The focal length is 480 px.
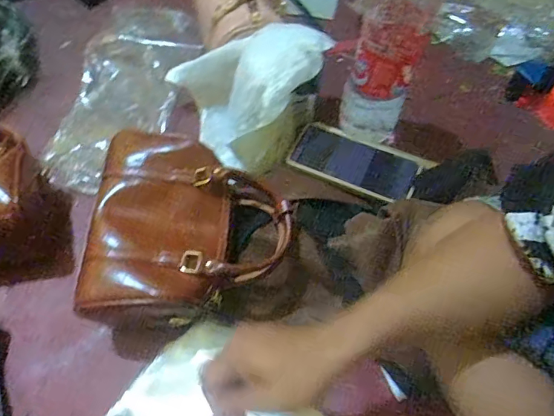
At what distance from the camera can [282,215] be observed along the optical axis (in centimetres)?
57.0

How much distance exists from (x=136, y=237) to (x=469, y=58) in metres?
0.675

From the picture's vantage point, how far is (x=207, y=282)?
519 mm

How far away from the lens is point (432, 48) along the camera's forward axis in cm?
87.5

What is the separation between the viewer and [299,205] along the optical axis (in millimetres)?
606

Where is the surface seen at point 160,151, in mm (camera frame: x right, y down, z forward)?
(-139, -68, 570)

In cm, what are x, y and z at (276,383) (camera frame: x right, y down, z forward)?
(-0.1, 12.9, 35.2)

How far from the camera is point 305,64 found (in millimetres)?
596

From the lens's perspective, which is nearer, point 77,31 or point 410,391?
point 410,391

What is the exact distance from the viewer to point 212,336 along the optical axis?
0.569m

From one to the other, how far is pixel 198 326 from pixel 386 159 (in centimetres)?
32.8

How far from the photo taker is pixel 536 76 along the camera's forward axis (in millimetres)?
807

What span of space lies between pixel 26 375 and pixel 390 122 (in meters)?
0.597

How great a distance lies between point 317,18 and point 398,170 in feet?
1.376

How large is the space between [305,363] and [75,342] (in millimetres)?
378

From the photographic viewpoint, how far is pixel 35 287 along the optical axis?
622mm

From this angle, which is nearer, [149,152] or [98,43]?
[149,152]

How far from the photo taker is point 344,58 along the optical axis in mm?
848

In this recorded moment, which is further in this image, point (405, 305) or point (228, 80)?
point (228, 80)

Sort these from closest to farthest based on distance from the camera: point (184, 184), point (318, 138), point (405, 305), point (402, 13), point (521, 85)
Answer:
1. point (405, 305)
2. point (184, 184)
3. point (318, 138)
4. point (521, 85)
5. point (402, 13)

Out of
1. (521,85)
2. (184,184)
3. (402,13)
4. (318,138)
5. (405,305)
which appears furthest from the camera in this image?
(402,13)

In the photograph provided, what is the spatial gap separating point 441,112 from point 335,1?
31.2 centimetres

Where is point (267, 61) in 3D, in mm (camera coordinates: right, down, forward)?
(-13, -191, 623)
